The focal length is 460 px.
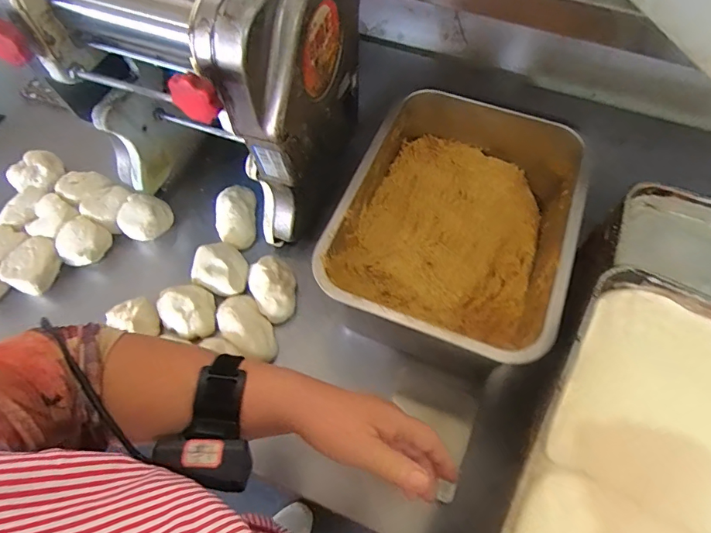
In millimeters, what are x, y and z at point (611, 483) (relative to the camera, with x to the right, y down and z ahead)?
(205, 173, 365)

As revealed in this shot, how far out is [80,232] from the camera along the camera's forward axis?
0.62 metres

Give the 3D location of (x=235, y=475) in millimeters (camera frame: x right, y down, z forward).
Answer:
(-88, 153, 333)

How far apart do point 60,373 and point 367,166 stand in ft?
1.25

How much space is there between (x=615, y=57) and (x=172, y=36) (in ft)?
2.43

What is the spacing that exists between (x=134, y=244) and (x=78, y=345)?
34.3 centimetres

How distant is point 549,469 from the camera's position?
37.0 cm

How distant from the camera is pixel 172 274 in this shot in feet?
2.23

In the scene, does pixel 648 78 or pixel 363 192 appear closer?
pixel 363 192

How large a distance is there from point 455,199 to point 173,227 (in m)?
0.43

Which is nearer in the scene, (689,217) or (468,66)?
(689,217)

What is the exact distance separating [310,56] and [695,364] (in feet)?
1.52

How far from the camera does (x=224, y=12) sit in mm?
371

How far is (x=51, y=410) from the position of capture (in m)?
0.30

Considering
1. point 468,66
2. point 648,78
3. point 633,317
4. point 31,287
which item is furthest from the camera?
point 468,66

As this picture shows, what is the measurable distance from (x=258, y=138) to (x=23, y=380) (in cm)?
28.0

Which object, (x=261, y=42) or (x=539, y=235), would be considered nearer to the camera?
(x=261, y=42)

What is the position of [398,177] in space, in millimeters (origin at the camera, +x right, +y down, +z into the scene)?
(61, -127, 647)

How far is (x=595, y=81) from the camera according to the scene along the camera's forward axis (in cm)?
84.2

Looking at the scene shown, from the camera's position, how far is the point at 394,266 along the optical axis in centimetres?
57.7

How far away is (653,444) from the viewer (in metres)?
0.38

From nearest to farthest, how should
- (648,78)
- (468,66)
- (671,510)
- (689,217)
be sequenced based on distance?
1. (671,510)
2. (689,217)
3. (648,78)
4. (468,66)

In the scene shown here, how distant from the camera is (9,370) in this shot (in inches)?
11.60
